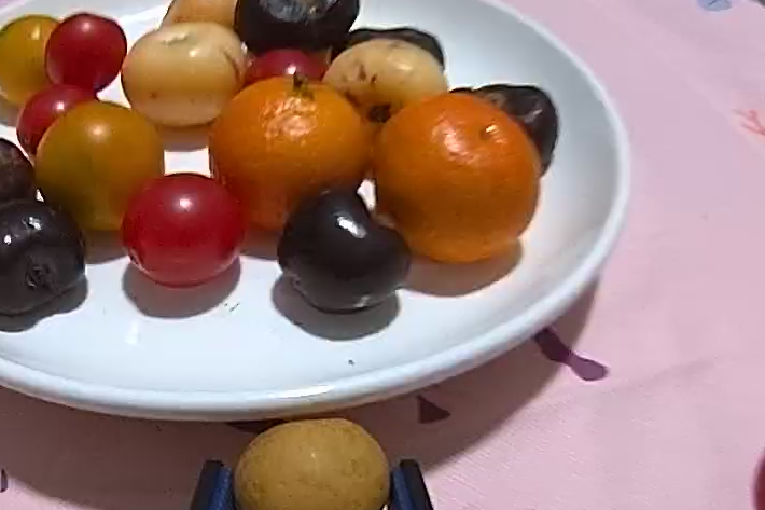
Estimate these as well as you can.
- Does the tan round fruit @ (315, 482) fall short of being as close to the camera as the red tomato @ (183, 229)?
A: no
B: yes
- A
- From the camera's view, which side of the red tomato @ (183, 229) should I push, left or right, to slide it away from the tan round fruit @ (315, 482)?
A: left
B: right
- B
- In a horizontally flipped copy of this photo, which side of the tan round fruit @ (315, 482) would the red tomato @ (183, 229) be on: right or left?
A: right
B: left
- A
